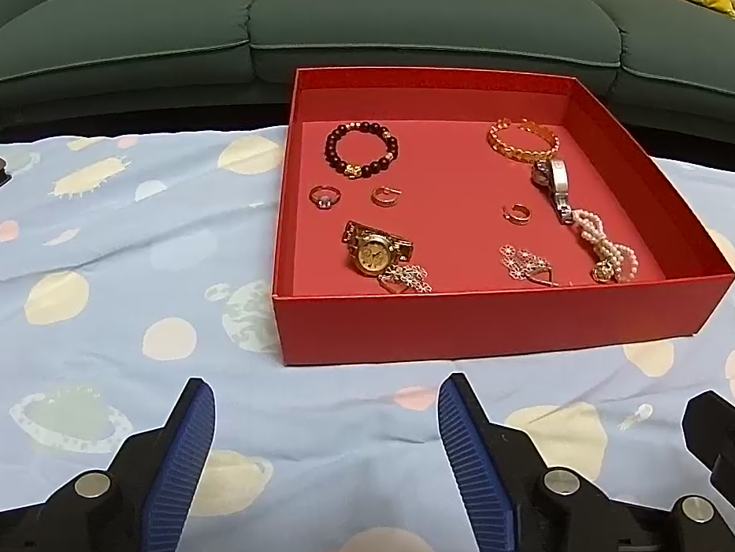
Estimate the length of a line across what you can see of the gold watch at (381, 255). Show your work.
Actual size ≈ 3.3 cm
Endpoints: (344, 243), (402, 262)
Size in the image = √((402 − 344)² + (262 − 243)²) = 61 px
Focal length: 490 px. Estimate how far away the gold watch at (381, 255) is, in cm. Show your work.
Depth = focal length × actual size ÷ size in the image = 490 × 3.3 ÷ 61 = 26.5 cm
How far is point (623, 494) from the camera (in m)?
0.169
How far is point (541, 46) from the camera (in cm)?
74.6
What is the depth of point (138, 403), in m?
0.215
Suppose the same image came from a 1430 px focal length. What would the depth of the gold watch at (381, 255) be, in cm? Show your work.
Depth = focal length × actual size ÷ size in the image = 1430 × 3.3 ÷ 61 = 77.4 cm
